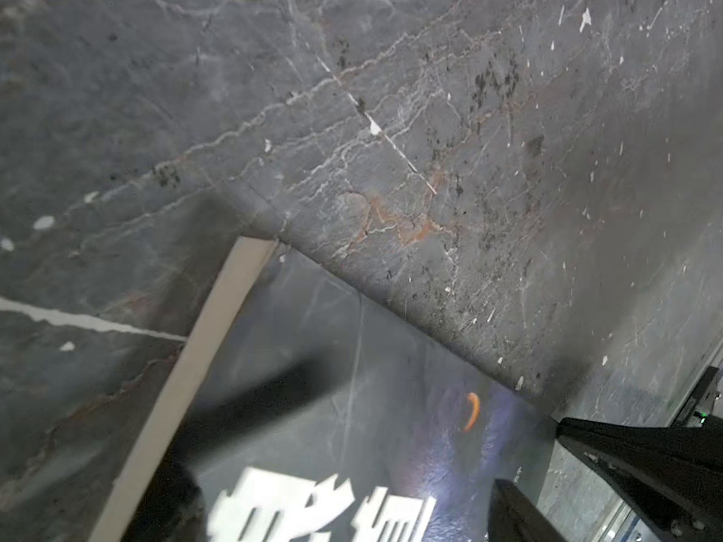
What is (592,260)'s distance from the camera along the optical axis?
0.781 ft

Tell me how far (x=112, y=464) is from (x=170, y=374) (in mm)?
23

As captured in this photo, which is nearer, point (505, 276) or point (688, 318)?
point (505, 276)

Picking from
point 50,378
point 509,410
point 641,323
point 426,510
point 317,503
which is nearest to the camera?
point 50,378

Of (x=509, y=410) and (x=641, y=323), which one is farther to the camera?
(x=641, y=323)

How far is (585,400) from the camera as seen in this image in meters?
0.270

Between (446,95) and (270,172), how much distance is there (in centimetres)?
7.1

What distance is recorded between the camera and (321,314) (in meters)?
0.119

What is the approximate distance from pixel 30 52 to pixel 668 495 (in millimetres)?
266

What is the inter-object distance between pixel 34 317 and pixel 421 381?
0.392 feet

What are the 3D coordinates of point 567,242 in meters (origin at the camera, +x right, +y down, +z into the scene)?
(0.108, -0.014, 0.215)

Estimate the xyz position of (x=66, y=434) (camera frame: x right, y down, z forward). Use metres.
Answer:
(-0.065, 0.033, 0.084)

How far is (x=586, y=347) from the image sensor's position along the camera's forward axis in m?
0.253

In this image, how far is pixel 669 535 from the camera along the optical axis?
0.206 metres

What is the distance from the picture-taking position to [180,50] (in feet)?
0.285

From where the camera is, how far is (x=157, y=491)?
94 mm

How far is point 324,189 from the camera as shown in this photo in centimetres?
11.5

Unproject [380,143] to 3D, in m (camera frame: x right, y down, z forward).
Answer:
(0.006, -0.037, 0.125)

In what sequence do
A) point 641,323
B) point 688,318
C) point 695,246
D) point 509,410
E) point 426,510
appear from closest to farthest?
point 426,510, point 509,410, point 641,323, point 695,246, point 688,318

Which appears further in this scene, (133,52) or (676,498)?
(676,498)

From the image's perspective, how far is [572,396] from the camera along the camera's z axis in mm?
254

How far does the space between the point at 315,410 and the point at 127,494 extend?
5.2 cm

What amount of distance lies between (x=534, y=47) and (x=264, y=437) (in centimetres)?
17.1
